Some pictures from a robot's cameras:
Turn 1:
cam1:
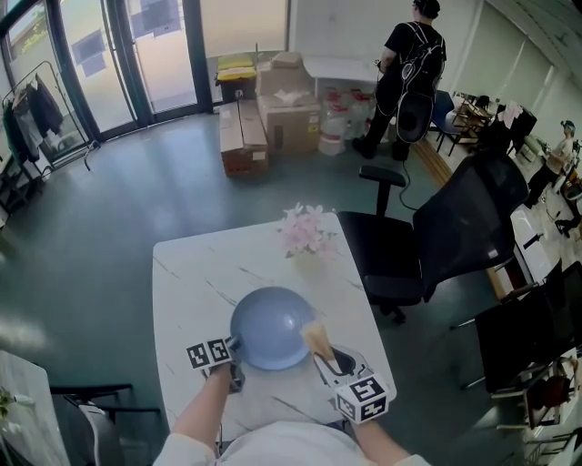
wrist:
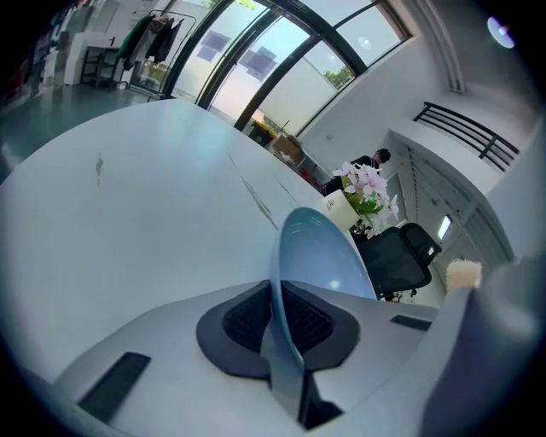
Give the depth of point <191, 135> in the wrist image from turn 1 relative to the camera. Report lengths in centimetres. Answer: Depth: 17.4 centimeters.
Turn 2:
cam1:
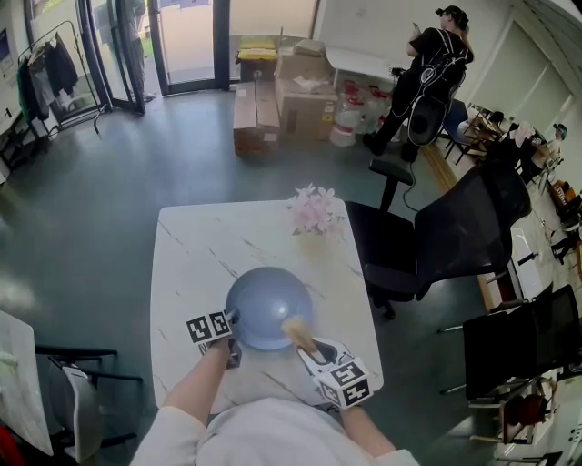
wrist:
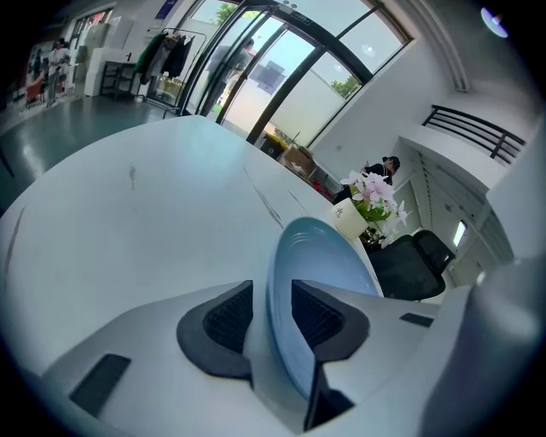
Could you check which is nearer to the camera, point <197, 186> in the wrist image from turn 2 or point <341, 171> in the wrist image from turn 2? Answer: Point <197, 186> in the wrist image from turn 2 is in front.
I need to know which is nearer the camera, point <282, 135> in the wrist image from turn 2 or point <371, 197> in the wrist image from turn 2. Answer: Pretty sure it's point <371, 197> in the wrist image from turn 2.
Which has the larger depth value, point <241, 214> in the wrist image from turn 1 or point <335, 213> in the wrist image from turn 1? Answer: I think point <335, 213> in the wrist image from turn 1.
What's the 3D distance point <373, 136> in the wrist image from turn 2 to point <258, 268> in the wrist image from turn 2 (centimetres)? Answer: About 291.3 centimeters.
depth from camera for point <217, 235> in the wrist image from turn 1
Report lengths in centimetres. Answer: Depth: 11.5 centimeters.
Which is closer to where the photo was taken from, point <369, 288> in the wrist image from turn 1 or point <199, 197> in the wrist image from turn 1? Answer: Point <199, 197> in the wrist image from turn 1, I think.
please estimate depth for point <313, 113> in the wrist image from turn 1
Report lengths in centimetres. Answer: It's 191.9 centimeters away.
